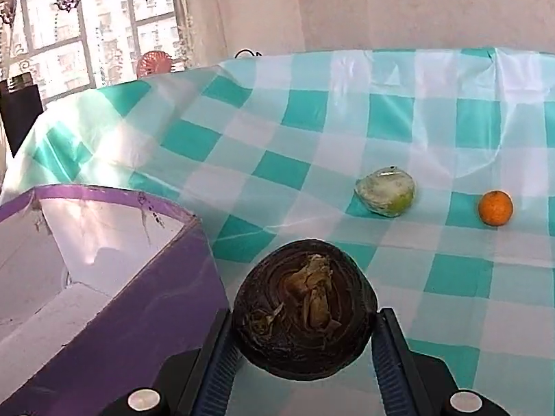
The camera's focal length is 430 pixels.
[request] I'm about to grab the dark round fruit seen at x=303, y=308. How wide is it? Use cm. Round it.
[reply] About 4cm, judging by the image.
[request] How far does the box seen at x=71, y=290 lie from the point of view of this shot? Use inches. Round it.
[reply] 16in, roughly.
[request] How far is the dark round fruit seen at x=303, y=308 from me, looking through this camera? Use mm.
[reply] Depth: 109mm.
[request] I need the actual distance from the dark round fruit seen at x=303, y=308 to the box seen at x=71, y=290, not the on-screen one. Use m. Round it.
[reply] Around 0.39m.
